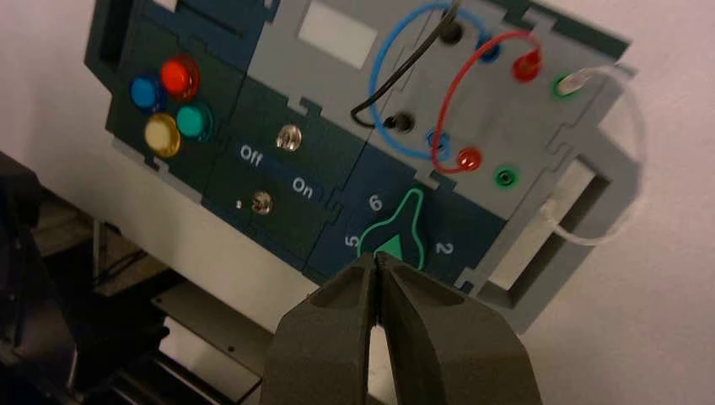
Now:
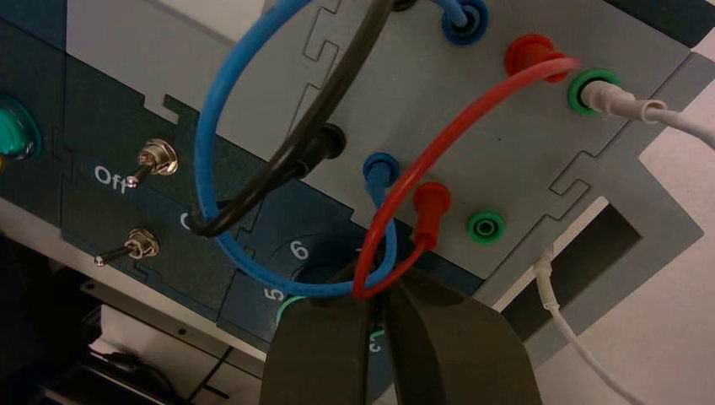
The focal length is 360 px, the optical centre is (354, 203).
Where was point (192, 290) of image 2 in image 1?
[289, 242]
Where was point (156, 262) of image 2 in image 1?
[266, 221]
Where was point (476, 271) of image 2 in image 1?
[501, 213]
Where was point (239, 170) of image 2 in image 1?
[341, 145]
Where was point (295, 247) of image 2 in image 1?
[373, 201]
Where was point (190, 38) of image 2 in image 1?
[325, 63]
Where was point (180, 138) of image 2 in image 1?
[305, 125]
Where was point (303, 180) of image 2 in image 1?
[384, 149]
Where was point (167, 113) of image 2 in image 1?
[300, 109]
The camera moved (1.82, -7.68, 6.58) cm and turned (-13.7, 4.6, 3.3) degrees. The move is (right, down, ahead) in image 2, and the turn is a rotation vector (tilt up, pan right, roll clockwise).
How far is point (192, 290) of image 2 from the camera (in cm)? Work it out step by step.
In image 1: (289, 242)
Lens distortion: small
Without the rotation = (289, 242) rotated by (13.7, -4.6, -3.3) degrees = (258, 160)
Shift in y = 160 - 290 = -130 px
Pixels from centre = 160 - 203 = -43 px
Depth = (focal length * move down - pixels from centre * move ahead) / shift = (360 * (-7.68) - (-43) * 6.58) / (-130) = (-2764.8 - (-282.94)) / (-130) = -2481.86 / (-130) = 19.1 cm
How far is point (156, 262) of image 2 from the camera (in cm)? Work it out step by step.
In image 1: (266, 221)
Lens distortion: small
Without the rotation = (266, 221) rotated by (13.7, -4.6, -3.3) degrees = (232, 140)
Shift in y = 140 - 262 = -122 px
Pixels from centre = 140 - 203 = -63 px
Depth = (focal length * move down - pixels from centre * move ahead) / shift = (360 * (-7.68) - (-63) * 6.58) / (-122) = (-2764.8 - (-414.54)) / (-122) = -2350.26 / (-122) = 19.3 cm
